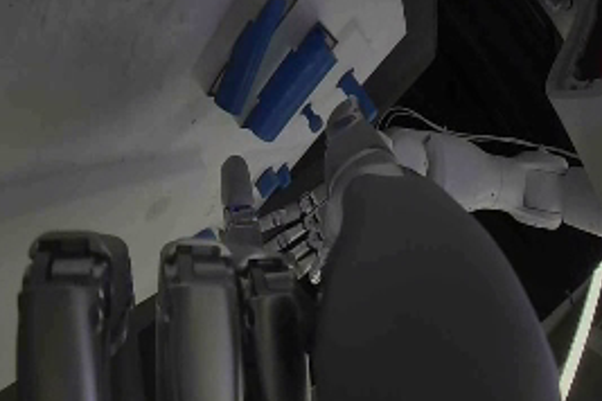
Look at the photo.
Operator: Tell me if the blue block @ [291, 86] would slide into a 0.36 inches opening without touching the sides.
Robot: Nope.
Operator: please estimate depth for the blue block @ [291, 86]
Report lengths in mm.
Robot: 161 millimeters.
